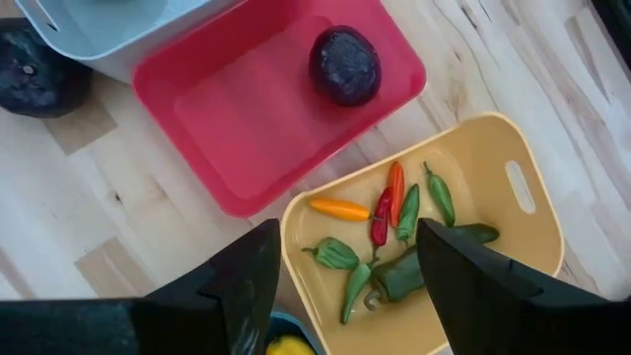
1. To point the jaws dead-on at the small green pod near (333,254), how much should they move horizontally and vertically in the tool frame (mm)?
1 millimeter to the right, 105 millimeters down
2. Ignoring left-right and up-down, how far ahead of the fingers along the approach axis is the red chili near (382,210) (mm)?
About 170 millimeters
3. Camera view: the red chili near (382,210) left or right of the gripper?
Right
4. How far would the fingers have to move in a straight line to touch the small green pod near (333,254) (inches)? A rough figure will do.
About 7 inches
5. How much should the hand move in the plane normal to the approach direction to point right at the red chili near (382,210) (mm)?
46 millimeters right; 74 millimeters down
